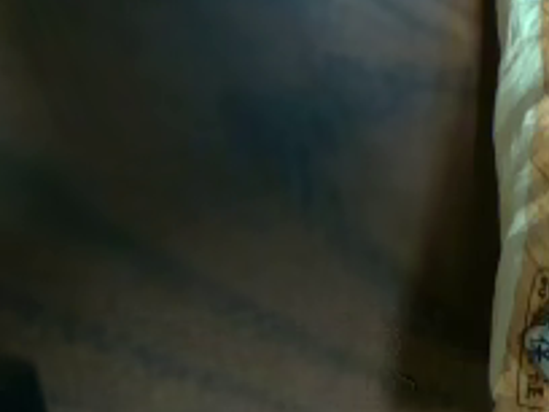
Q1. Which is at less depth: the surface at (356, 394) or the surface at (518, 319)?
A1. The surface at (518, 319).

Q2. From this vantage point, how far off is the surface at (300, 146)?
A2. ~0.195 m.

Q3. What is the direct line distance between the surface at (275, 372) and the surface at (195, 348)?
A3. ~0.017 m.

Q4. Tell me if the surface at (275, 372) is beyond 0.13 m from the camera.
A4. Yes.

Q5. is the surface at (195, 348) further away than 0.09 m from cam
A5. Yes.

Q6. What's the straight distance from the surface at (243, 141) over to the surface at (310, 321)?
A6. ~0.041 m.

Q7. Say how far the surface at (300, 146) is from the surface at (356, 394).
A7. ~0.055 m.

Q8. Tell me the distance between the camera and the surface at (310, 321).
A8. ~0.192 m.

